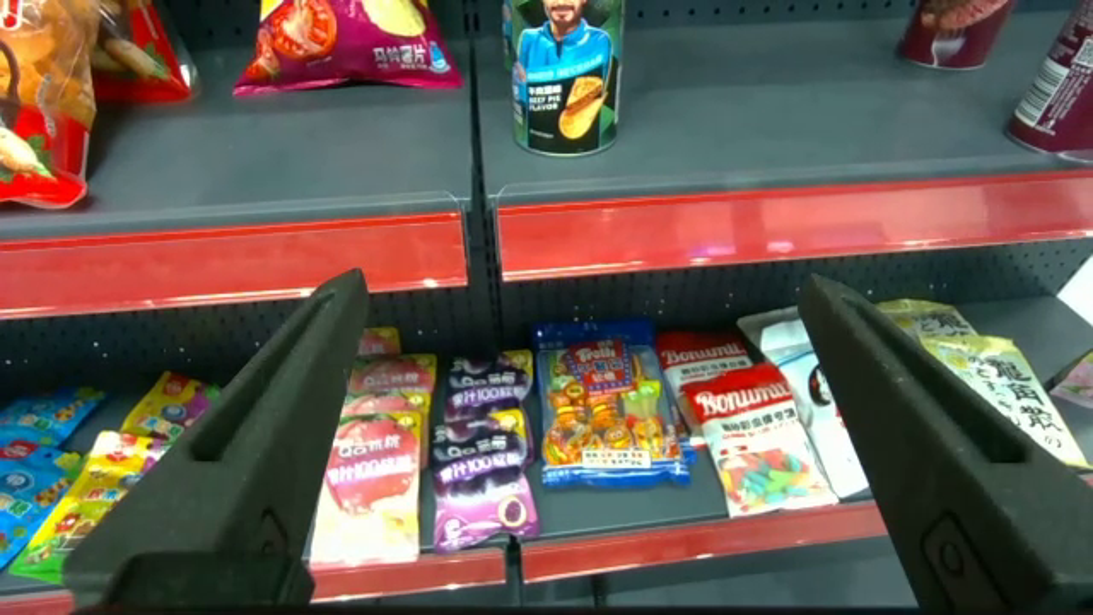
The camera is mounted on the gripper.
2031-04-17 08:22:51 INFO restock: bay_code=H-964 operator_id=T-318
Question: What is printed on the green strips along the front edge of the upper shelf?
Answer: The strips along the front edge of the upper shelf are red, not green, and no printing is visible on them.

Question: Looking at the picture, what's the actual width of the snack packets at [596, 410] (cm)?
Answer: 15.1 cm

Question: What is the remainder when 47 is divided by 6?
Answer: The remainder is 5.

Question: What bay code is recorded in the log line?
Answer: The bay code recorded in the log line is H-964.

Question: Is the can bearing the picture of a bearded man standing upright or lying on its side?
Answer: It is standing upright.

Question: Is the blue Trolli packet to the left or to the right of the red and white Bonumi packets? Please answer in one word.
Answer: Left

